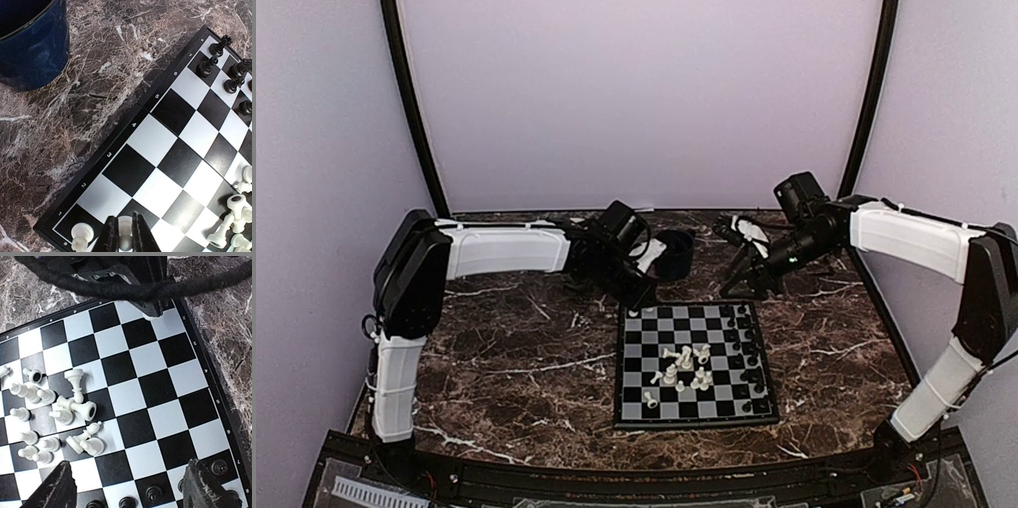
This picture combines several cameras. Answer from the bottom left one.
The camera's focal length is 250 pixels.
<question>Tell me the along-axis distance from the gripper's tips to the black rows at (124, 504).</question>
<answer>5.4 cm.</answer>
